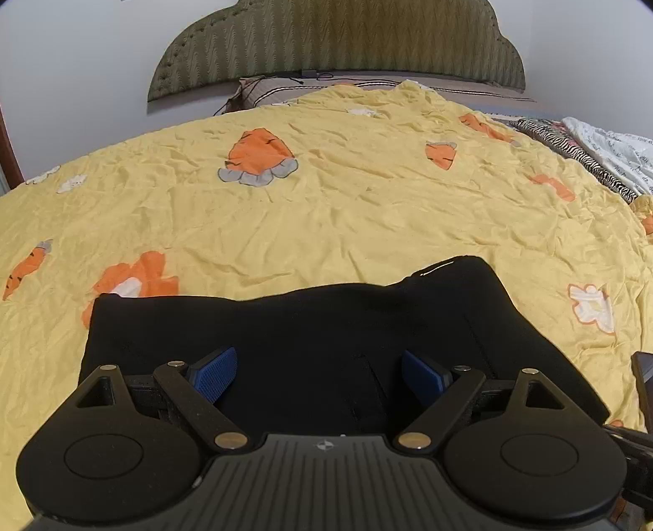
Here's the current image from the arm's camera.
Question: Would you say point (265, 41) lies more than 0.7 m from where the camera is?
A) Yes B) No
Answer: A

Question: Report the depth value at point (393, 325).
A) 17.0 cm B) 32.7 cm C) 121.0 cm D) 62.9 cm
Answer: A

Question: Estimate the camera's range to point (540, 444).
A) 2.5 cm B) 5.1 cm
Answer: B

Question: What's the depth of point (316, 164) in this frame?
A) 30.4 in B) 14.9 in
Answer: B

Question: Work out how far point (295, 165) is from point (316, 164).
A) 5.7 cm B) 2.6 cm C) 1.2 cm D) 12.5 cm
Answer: B

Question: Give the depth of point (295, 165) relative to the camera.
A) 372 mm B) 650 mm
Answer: A

